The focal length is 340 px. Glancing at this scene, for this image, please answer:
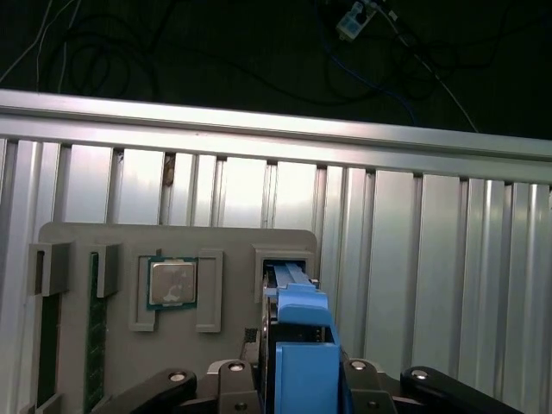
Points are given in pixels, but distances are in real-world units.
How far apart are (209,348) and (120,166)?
155 mm

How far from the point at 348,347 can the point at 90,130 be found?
262mm

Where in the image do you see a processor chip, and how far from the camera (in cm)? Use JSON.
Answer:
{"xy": [172, 283], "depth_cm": 24.4}

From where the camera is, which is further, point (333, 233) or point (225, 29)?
point (225, 29)

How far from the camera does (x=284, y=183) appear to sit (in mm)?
268

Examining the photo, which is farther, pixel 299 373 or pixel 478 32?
pixel 478 32

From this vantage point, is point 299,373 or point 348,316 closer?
point 299,373

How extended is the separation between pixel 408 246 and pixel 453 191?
0.058m

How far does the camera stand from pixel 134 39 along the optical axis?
1.074 metres

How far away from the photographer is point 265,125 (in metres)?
0.265

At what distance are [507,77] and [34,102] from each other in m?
1.352

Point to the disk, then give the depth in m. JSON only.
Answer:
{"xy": [297, 302], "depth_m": 0.128}

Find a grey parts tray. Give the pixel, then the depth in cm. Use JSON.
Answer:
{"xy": [233, 241], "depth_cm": 25.6}

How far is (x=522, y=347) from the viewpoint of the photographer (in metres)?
0.276

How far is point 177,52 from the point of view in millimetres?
1076

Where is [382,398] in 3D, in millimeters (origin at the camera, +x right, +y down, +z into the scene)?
(29, 50, 91)

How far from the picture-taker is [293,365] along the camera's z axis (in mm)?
111

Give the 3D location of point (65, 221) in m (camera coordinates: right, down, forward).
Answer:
(-0.159, 0.007, 0.256)

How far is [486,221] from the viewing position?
0.277 m

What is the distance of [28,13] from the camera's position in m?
1.072
